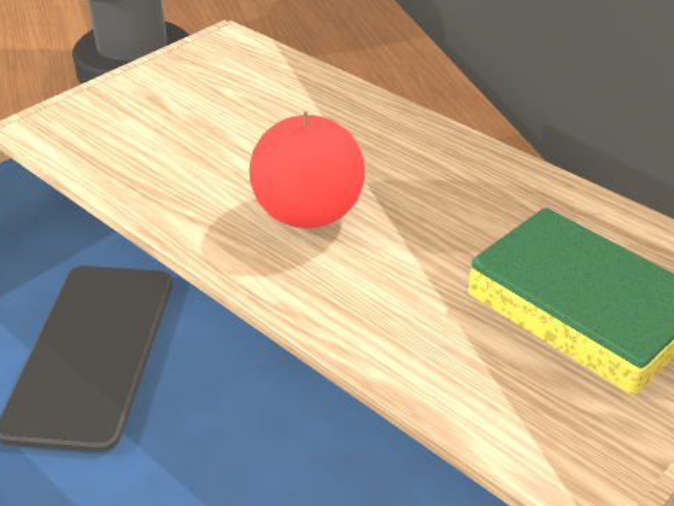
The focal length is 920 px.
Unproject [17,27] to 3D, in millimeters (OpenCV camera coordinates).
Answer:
(-416, -293, 1188)

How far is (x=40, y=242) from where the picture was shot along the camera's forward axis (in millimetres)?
705

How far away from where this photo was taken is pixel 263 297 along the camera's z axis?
1.773 feet

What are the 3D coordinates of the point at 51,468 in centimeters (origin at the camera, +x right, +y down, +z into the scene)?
(-17.0, 12.8, 54.4)

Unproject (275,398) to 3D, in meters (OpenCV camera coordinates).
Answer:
(-0.039, 0.093, 0.585)

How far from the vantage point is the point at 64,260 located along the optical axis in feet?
2.257

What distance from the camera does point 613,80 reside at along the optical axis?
2.803 feet

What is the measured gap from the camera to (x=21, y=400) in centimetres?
57.3

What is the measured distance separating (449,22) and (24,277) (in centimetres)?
68.7

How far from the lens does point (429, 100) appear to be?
1.048 metres

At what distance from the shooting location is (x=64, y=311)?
63.4 centimetres

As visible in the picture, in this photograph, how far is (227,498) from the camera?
52.8 cm

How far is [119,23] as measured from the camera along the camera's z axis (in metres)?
1.019
